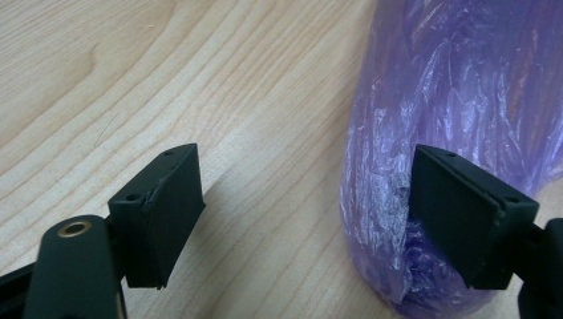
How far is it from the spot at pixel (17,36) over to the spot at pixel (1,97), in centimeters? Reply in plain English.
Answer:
Measured point to point, the spot at pixel (17,36) and the spot at pixel (1,97) are 3.9 cm apart.
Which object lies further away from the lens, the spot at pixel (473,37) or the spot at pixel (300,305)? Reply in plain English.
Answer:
Out of the spot at pixel (473,37) and the spot at pixel (300,305), the one further from the camera is the spot at pixel (473,37).
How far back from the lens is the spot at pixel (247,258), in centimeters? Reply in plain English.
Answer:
As far as I can tell, the spot at pixel (247,258) is 9.5 cm from the camera.
